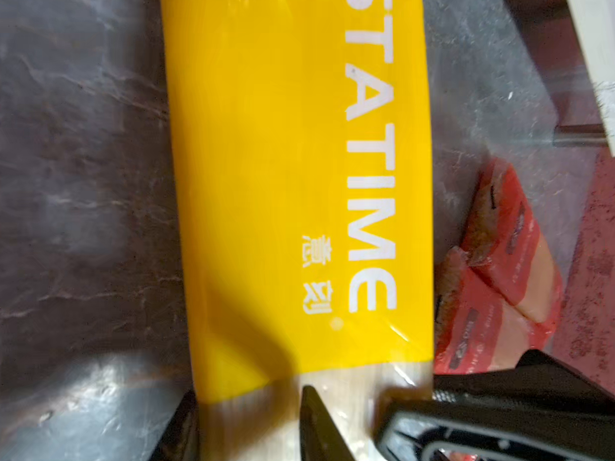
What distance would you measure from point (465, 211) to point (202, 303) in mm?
256

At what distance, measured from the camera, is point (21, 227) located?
76 mm

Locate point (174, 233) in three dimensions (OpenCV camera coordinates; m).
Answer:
(-0.046, 0.001, 0.109)

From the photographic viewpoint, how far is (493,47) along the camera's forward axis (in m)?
0.283

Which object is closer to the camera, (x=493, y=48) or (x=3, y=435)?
(x=3, y=435)

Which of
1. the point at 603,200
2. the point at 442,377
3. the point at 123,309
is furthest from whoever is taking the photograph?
the point at 603,200

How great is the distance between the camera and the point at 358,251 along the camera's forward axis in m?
0.105

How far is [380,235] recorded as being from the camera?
0.108 m

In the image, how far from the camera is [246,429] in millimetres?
93

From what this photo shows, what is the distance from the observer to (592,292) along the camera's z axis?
68.6 cm

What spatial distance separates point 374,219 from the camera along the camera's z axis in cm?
10.7

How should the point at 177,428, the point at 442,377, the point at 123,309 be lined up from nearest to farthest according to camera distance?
the point at 177,428 < the point at 123,309 < the point at 442,377

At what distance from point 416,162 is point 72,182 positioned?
0.342ft

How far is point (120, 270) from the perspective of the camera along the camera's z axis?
0.097 metres

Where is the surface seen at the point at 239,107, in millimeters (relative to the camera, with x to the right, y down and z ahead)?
(-19, -31, 88)

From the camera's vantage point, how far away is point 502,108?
31.7cm

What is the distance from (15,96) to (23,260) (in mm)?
40

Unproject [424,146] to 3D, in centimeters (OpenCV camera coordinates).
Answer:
(3.6, -2.6, 11.4)

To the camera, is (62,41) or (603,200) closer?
(62,41)

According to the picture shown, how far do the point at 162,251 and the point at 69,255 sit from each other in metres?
0.028

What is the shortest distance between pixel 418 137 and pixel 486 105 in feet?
0.706

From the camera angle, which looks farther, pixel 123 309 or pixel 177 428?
pixel 123 309

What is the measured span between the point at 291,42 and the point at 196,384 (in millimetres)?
93
